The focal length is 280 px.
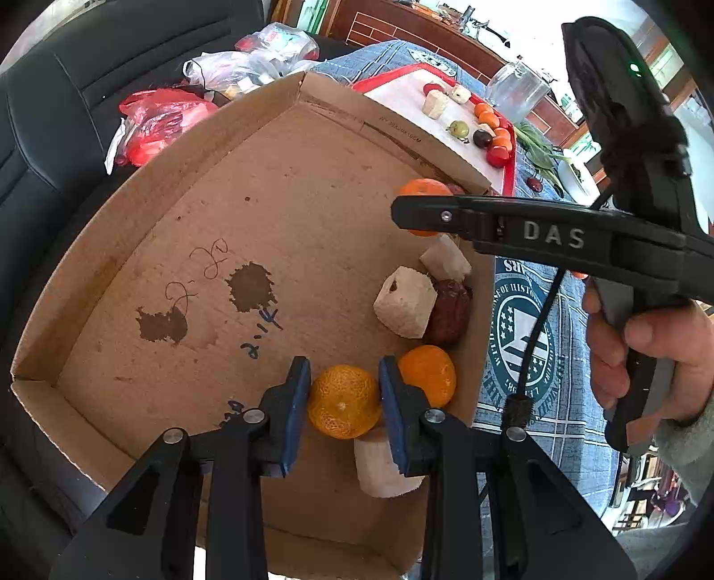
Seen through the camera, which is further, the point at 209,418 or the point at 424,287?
the point at 424,287

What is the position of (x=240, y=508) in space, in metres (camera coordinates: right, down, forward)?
(-0.022, 0.047, 0.043)

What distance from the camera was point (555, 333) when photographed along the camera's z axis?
0.754 ft

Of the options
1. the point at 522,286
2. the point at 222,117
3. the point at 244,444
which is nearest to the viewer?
the point at 244,444

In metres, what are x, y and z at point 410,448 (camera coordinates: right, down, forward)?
(0.019, 0.044, 0.067)

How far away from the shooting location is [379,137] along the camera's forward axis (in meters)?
0.219

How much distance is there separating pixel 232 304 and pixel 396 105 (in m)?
0.309

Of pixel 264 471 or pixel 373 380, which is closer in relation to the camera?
pixel 264 471

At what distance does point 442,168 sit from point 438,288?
0.127 metres

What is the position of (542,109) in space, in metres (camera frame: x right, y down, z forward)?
(0.851, -0.783, 0.735)

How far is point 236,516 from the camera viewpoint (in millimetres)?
40

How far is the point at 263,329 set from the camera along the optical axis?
0.433ft

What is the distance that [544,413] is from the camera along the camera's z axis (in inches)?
7.43

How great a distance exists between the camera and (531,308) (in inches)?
8.84

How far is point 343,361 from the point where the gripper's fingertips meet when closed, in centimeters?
1.1

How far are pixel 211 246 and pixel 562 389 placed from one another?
33.3 cm

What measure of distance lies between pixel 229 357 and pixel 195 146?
12.4 centimetres

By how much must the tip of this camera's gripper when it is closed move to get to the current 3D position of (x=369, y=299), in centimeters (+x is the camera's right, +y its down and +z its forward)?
(1.5, -3.1, 3.0)

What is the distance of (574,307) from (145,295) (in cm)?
42.1

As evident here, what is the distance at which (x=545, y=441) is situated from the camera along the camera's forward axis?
0.583ft

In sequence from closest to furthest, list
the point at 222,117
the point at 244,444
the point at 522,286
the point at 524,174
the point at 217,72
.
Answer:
1. the point at 244,444
2. the point at 222,117
3. the point at 522,286
4. the point at 524,174
5. the point at 217,72

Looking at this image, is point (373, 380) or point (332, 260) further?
point (332, 260)

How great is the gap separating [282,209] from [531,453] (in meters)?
0.172

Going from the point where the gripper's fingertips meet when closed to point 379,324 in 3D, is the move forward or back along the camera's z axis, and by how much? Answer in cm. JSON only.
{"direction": "forward", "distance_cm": 2.6}

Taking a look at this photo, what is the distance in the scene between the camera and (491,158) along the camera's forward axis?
29.3cm

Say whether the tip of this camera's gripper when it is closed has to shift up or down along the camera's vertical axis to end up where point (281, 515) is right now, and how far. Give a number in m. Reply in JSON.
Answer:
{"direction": "down", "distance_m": 0.075}

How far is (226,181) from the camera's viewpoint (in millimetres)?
155
